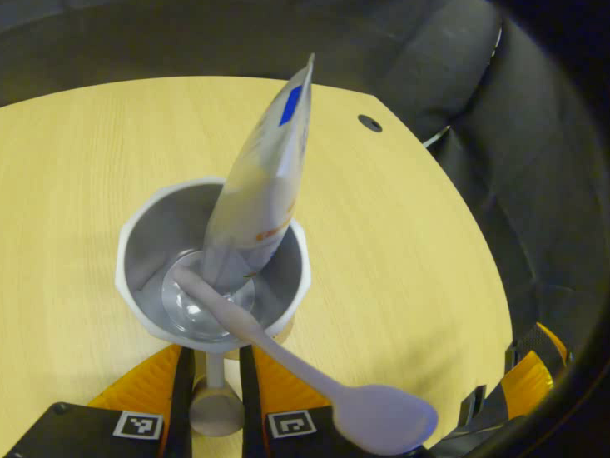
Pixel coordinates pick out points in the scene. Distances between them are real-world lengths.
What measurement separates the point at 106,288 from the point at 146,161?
174 mm

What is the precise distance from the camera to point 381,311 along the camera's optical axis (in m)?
0.273

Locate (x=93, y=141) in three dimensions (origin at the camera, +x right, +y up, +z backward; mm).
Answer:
(-257, 133, -242)

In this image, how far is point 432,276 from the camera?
0.340 metres

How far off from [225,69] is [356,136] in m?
0.288

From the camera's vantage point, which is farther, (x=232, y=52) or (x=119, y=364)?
(x=232, y=52)

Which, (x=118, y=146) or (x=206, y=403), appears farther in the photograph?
(x=118, y=146)

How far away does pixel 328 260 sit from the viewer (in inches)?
10.92

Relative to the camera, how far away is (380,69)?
0.541 m

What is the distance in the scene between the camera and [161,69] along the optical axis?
35.7 cm

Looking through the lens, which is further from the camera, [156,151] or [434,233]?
[434,233]

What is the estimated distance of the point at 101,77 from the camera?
0.991 ft

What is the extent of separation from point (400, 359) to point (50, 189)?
44.7 centimetres

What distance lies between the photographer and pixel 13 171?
0.556 ft

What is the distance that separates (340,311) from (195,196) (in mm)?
195

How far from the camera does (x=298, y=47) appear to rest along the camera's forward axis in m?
0.429

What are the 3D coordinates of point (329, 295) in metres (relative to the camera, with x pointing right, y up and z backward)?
(0.027, -0.072, -0.256)
